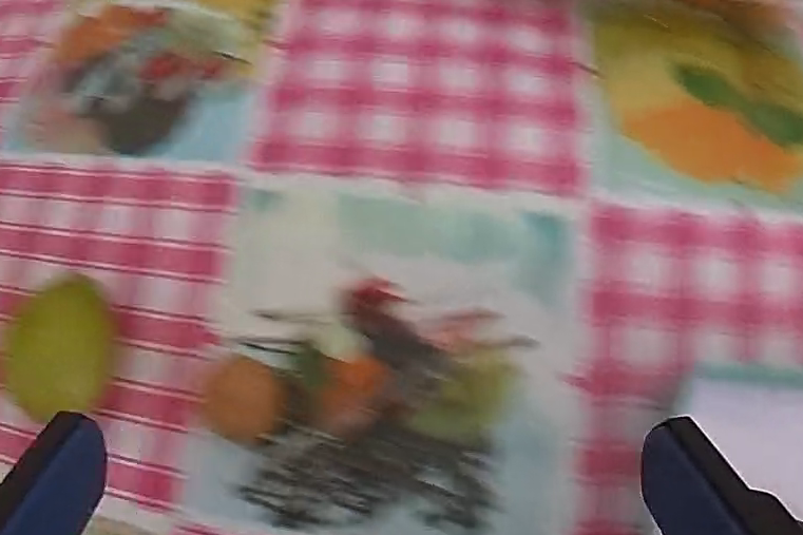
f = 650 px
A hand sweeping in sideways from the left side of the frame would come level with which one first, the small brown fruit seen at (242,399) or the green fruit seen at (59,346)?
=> The green fruit.
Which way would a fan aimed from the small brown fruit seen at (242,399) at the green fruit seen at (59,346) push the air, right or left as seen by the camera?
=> Left.
